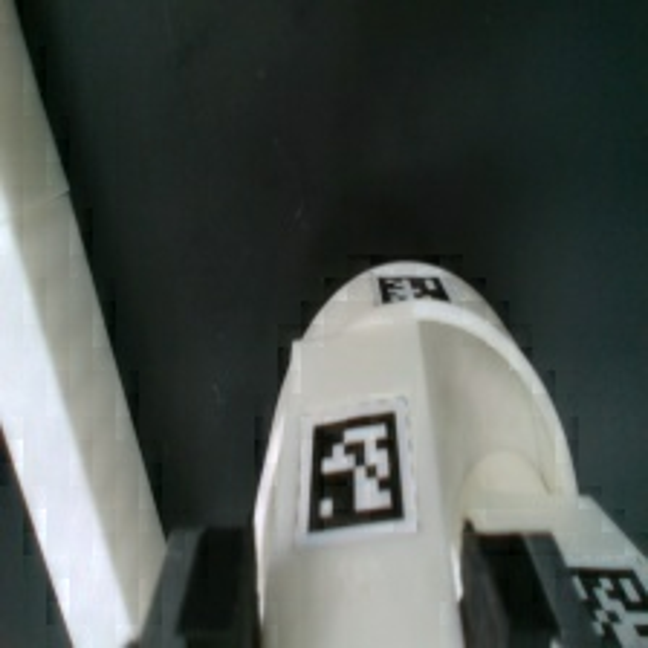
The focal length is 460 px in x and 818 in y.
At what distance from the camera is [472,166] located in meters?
0.15

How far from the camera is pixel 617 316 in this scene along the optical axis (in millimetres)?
161

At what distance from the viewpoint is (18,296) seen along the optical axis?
133mm

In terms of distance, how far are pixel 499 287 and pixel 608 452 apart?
5.6 centimetres

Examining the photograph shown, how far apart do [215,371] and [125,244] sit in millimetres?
40

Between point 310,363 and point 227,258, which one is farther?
point 227,258

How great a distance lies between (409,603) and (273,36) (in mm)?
113

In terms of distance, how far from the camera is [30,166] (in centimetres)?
14.3

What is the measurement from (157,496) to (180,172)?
0.07m

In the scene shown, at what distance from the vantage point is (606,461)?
170 millimetres

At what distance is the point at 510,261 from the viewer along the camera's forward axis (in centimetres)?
15.9

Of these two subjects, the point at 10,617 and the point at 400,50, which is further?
the point at 10,617

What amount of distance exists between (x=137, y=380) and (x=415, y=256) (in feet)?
0.34

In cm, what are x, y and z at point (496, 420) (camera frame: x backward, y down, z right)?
(-15.2, 1.9, 5.6)

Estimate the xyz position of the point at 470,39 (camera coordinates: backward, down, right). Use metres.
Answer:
(-0.148, -0.051, 0.046)

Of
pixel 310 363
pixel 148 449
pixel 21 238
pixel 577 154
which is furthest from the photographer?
pixel 148 449

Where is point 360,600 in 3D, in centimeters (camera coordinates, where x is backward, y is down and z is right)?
(-7.5, 2.6, 0.5)

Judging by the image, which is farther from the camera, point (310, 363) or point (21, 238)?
point (21, 238)

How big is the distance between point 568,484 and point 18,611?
20.8 cm

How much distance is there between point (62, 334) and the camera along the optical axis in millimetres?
142

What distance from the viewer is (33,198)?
5.55 inches

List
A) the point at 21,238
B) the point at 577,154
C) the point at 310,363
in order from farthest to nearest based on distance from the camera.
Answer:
the point at 577,154
the point at 21,238
the point at 310,363

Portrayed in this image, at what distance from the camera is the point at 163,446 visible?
173 millimetres
